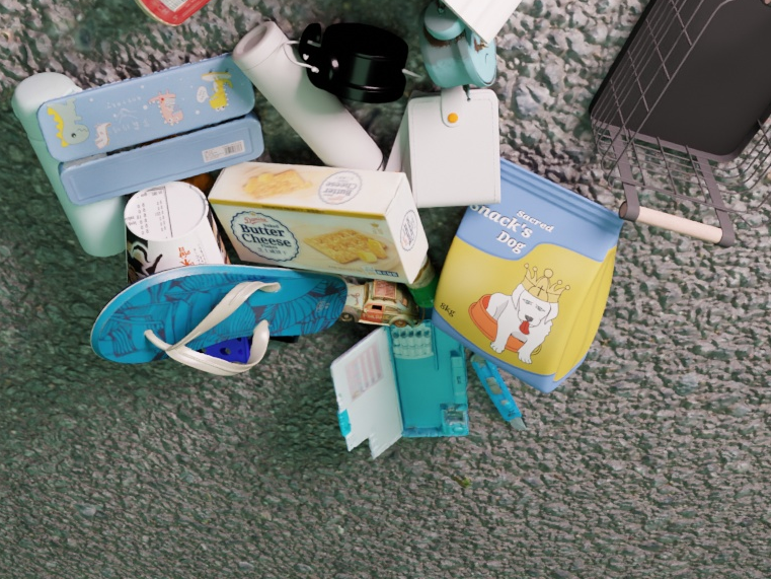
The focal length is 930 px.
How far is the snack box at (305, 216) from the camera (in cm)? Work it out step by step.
Edges: (208, 201), (424, 231)
Actual size ≈ 22.3 cm
Apparent size = √((424 - 208)² + (231 - 201)²) = 218 px
Depth = focal length × actual size / apparent size = 930 × 22.3 / 218 = 95.1 cm
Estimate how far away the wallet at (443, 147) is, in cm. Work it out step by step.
Edges: (443, 89), (443, 206)
Actual size ≈ 11.5 cm
Apparent size = 206 - 89 = 117 px
Depth = focal length × actual size / apparent size = 930 × 11.5 / 117 = 91.4 cm
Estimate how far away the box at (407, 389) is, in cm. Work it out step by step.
Edges: (333, 385), (467, 385)
Actual size ≈ 16.8 cm
Apparent size = 467 - 333 = 134 px
Depth = focal length × actual size / apparent size = 930 × 16.8 / 134 = 116.6 cm
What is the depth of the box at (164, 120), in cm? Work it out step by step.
Edges: (48, 153), (254, 97)
Actual size ≈ 21.1 cm
Apparent size = √((254 - 48)² + (153 - 97)²) = 213 px
Depth = focal length × actual size / apparent size = 930 × 21.1 / 213 = 92.1 cm
